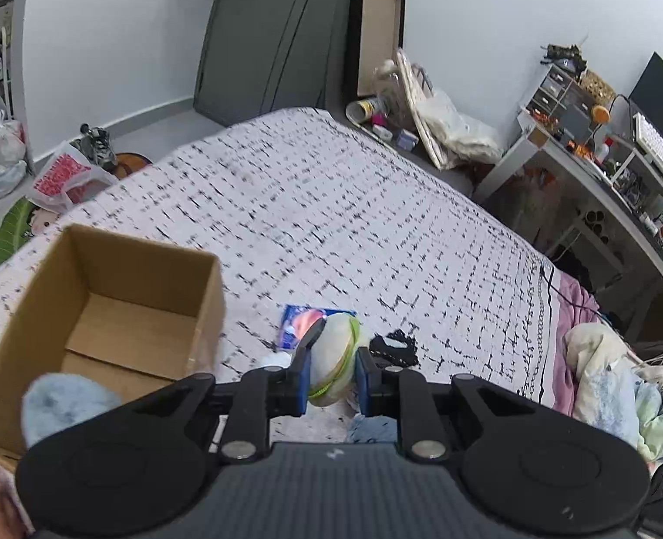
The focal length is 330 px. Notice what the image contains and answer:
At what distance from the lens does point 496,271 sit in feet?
1.60

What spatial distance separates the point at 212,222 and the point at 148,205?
0.09 m

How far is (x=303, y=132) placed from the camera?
1.950 feet

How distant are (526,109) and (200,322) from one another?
93.0 cm

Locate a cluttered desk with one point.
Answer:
(607,161)

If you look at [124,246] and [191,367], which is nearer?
[191,367]

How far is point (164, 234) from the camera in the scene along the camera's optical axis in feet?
1.14

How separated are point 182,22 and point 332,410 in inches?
61.16

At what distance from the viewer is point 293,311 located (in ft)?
1.03

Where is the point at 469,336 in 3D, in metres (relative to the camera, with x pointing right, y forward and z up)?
(0.170, 0.369, -0.082)

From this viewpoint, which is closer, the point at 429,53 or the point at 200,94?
the point at 429,53

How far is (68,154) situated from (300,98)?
924mm

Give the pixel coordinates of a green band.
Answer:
(345, 361)

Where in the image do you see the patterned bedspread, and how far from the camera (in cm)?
(337, 214), 46.5 cm

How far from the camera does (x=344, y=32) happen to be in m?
0.66

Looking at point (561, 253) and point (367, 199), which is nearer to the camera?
point (367, 199)

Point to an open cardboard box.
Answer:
(132,309)

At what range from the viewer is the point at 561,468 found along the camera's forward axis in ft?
0.14

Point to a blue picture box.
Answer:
[304, 323]

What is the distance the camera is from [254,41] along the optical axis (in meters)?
1.11

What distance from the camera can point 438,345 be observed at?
1.149ft

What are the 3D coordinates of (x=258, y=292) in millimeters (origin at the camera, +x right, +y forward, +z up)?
(-77, 334, -23)
